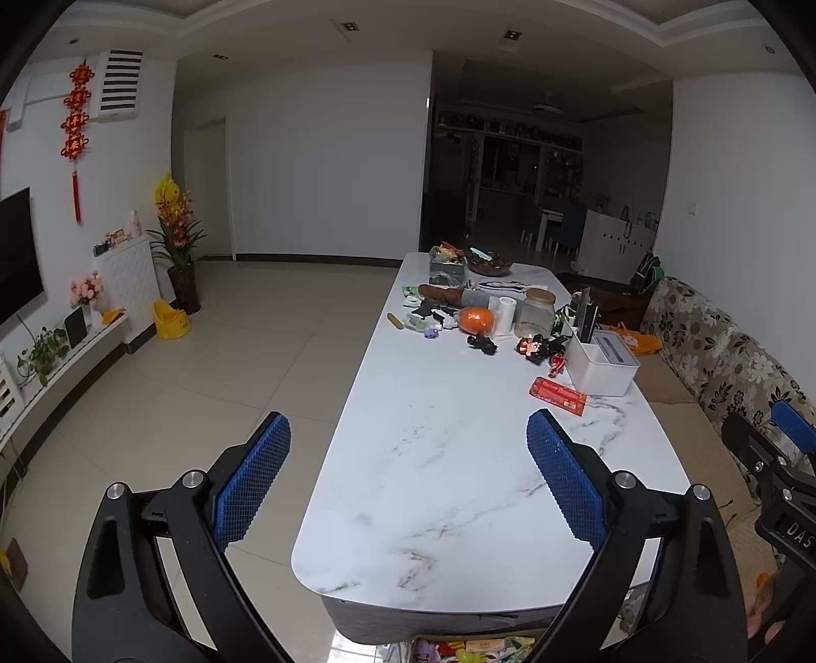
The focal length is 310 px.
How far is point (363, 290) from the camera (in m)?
2.998
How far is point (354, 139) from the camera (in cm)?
290.0
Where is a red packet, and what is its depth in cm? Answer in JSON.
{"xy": [556, 394], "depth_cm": 71.1}
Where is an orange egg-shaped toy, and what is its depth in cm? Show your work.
Pixel: (474, 321)
Endpoints: (458, 320), (493, 321)
Apparent span = √((493 − 458)² + (321 − 320)²) = 35 px
True span ≈ 10.5 cm
Distance = focal length × true span ÷ apparent span = 310 × 10.5 ÷ 35 = 93.0 cm
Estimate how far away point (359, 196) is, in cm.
323.0
